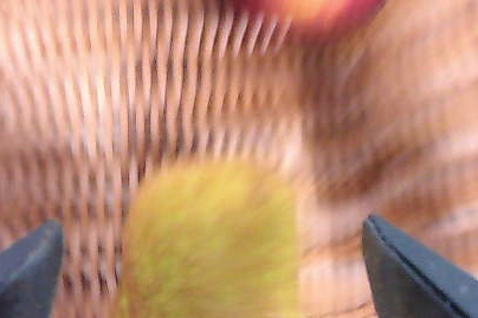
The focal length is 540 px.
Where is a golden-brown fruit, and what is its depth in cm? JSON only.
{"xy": [208, 274], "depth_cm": 13.5}
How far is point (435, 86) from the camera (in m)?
0.166
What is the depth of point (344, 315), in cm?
18.2
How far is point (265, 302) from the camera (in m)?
0.137
